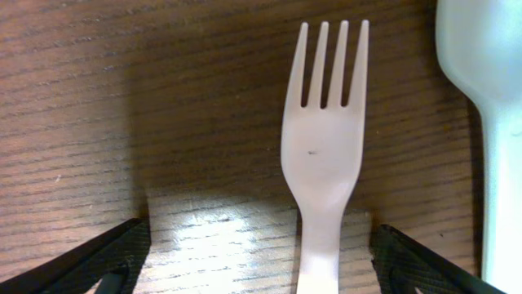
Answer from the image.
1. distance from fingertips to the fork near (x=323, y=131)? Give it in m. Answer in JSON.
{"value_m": 0.046}
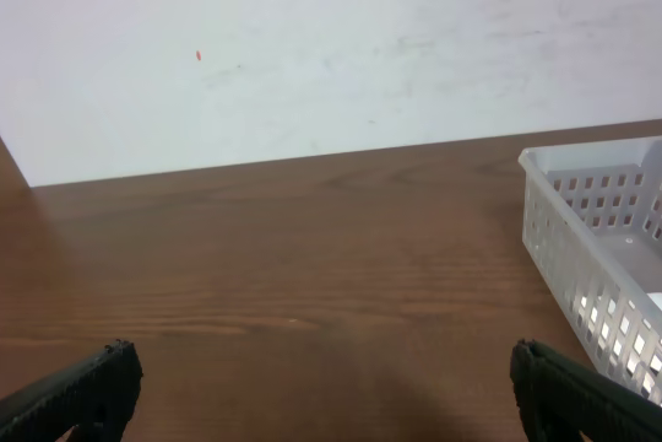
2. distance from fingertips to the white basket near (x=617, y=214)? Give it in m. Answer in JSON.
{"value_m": 0.380}
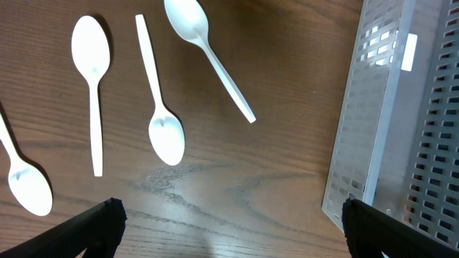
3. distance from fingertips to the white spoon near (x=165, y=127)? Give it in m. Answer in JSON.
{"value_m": 0.184}
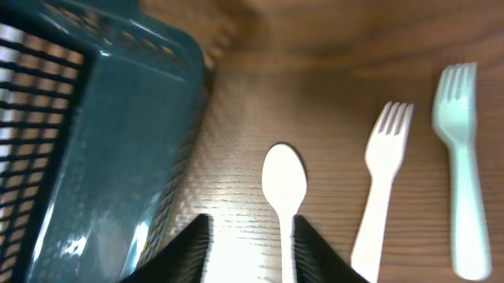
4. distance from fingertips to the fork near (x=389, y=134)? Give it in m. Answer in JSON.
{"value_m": 0.152}
